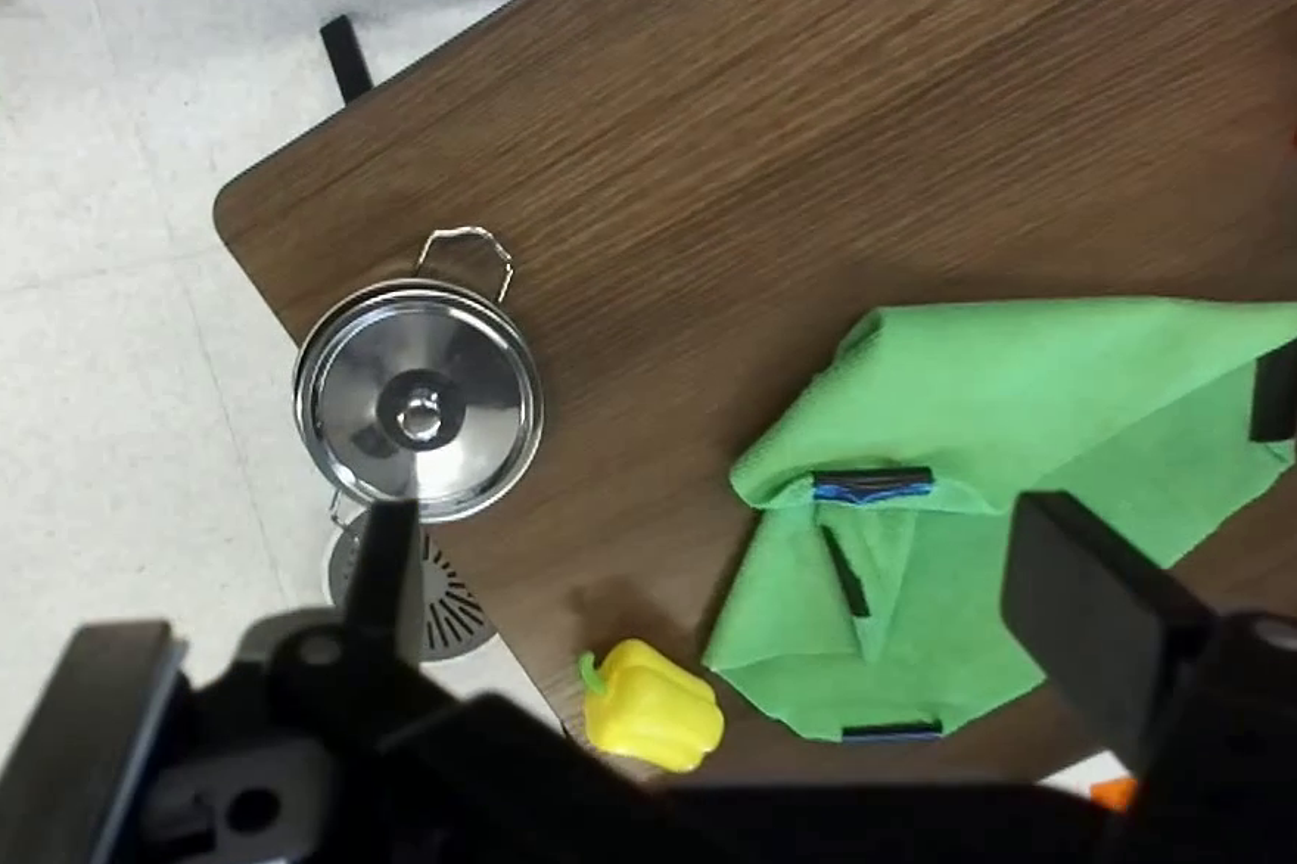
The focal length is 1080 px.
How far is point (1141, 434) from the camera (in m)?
0.45
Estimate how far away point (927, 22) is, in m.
0.41
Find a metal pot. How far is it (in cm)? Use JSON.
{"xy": [414, 369], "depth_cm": 40.6}
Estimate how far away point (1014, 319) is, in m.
0.42
